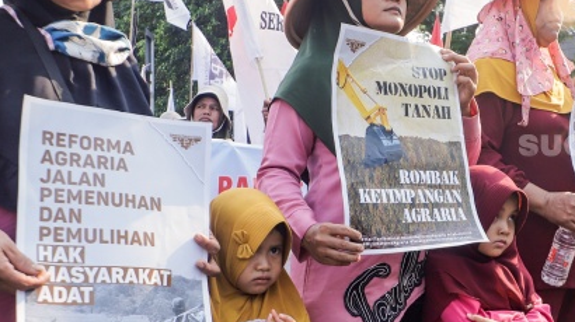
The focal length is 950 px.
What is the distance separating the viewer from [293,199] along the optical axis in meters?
2.66

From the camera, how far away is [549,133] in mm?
3394

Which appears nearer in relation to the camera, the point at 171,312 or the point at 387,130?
the point at 171,312

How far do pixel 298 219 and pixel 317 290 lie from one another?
0.27 metres

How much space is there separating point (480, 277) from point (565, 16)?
4.15 feet

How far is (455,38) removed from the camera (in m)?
17.0

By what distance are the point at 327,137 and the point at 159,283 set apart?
78cm

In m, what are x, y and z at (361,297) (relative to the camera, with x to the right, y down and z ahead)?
(0.21, 0.39, 2.71)

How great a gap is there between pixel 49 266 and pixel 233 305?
0.85 m

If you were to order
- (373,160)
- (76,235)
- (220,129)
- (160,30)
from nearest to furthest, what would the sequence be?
(76,235) → (373,160) → (220,129) → (160,30)

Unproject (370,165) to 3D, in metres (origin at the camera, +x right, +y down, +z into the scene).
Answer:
(0.22, 0.01, 2.56)

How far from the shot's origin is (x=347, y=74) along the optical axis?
2615 millimetres

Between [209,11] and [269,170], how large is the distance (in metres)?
15.4

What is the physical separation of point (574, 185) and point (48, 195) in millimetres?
2091

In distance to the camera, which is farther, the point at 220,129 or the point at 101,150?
the point at 220,129

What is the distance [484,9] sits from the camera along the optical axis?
360 cm

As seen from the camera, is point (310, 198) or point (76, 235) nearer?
point (76, 235)

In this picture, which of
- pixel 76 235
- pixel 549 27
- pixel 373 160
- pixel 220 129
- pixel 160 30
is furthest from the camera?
pixel 160 30

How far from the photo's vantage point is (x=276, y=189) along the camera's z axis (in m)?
2.70

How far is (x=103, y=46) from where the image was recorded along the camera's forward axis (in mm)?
2208

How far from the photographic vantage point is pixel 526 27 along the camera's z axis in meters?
3.47

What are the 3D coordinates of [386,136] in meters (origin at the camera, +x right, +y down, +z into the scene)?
(0.27, -0.07, 2.62)

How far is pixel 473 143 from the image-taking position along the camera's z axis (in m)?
3.00
